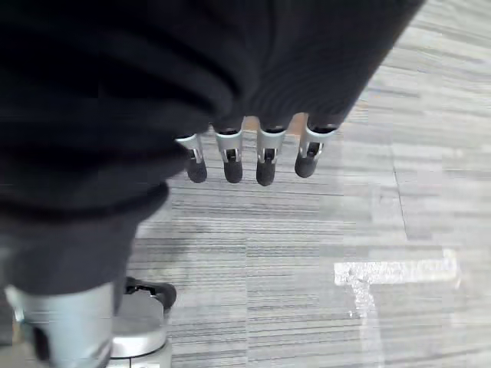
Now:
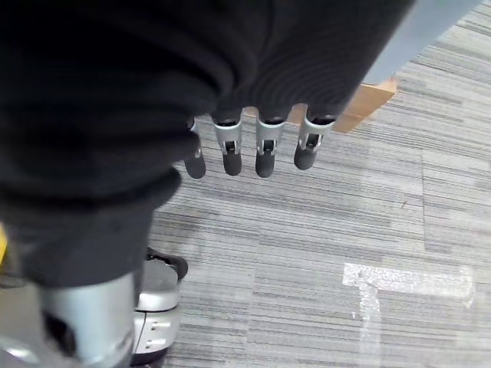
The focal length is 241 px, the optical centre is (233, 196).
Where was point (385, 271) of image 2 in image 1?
[374, 265]
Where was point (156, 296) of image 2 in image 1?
[141, 337]
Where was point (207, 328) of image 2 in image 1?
[205, 354]
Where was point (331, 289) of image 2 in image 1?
[324, 291]
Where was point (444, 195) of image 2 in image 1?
[417, 184]
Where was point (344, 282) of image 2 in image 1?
[336, 282]
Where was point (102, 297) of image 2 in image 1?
on the gripper
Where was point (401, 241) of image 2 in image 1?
[384, 233]
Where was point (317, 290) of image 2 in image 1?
[311, 295]
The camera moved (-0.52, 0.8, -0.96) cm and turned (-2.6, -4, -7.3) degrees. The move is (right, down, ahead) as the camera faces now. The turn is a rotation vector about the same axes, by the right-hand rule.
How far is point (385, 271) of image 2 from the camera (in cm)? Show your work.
Match in image 1: (374, 265)
Lens distortion: small
Without the rotation = (374, 265) rotated by (2.6, 4, 7.3) degrees = (386, 275)
Shift in y = 275 - 271 = 4 px, too small to triangulate
Depth ~ 61.1 cm
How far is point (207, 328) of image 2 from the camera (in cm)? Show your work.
Match in image 1: (205, 354)
Lens distortion: small
Without the rotation = (205, 354) rotated by (2.6, 4, 7.3) degrees = (204, 334)
Shift in y = 334 - 328 = 6 px, too small to triangulate
Depth ~ 55.7 cm
